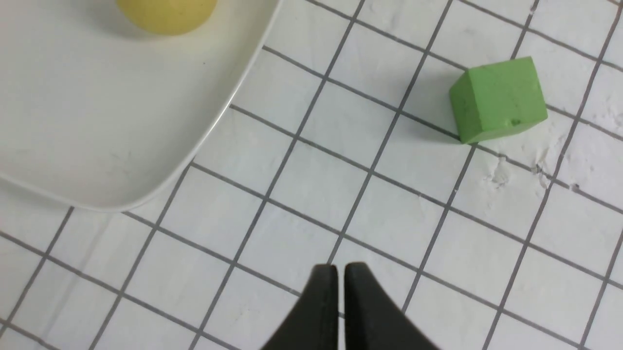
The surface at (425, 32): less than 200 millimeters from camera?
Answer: No.
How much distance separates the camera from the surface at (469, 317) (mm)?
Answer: Approximately 246 millimeters.
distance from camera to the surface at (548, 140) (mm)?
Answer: Approximately 260 millimeters.
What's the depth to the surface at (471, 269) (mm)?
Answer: Approximately 249 millimeters.
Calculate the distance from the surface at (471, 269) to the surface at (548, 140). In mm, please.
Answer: Approximately 89 millimeters.
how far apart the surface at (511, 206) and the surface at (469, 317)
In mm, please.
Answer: Approximately 67 millimeters.
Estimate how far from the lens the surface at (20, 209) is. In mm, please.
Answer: Approximately 255 millimeters.
